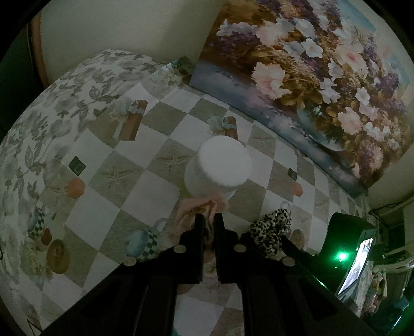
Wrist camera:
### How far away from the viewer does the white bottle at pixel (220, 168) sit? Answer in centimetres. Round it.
13 cm

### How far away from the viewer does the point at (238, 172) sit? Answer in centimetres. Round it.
14 cm

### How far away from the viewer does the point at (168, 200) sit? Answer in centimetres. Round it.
21 cm

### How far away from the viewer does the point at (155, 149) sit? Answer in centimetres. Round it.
24 cm

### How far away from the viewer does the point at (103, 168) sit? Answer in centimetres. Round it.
20 cm

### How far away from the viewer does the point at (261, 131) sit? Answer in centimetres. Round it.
32 cm

